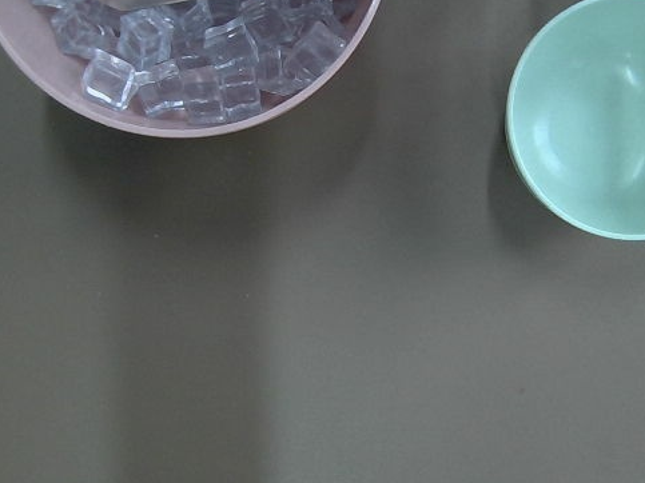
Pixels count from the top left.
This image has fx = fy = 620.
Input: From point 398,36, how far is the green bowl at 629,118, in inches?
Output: 5.9 in
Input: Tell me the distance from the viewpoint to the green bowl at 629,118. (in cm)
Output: 36.6 cm
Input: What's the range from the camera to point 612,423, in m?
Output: 0.377 m
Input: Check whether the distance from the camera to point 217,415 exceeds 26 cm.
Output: Yep
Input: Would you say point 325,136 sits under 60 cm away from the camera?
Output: Yep
